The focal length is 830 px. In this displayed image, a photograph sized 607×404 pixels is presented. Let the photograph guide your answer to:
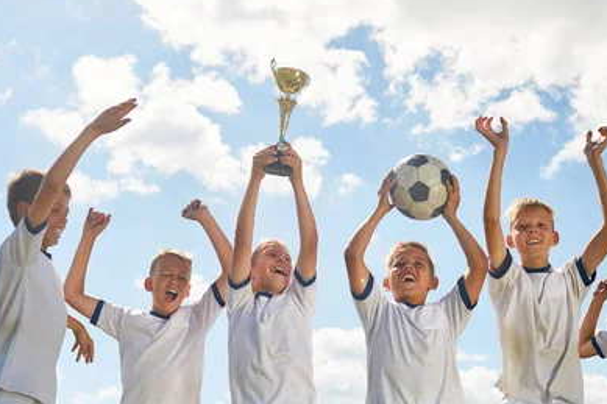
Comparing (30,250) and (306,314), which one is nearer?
(30,250)

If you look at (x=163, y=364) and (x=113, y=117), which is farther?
(x=163, y=364)

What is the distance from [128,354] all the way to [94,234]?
1.12 m

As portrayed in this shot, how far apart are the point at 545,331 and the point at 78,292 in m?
4.05

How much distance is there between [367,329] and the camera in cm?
673

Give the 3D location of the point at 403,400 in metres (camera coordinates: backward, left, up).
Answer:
(-6.27, -0.75, -1.49)

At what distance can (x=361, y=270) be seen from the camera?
6.72 m

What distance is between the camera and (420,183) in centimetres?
669

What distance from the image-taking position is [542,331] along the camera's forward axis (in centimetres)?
663

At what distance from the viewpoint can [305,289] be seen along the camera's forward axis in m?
6.74

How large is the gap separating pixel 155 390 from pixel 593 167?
4.10m

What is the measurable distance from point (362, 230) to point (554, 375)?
1.87m

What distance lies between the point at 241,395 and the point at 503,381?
2.07 metres

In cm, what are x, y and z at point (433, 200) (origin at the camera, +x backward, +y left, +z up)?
(-667, -105, 1)

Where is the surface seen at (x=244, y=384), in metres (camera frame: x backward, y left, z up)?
(-6.42, 0.46, -1.40)

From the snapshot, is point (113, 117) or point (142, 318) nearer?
point (113, 117)

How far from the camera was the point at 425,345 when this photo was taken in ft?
21.2

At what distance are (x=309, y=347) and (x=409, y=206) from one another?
139cm

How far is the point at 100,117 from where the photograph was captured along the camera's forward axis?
217 inches

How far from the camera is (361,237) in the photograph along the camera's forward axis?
22.2ft

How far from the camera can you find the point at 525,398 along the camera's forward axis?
6438 mm
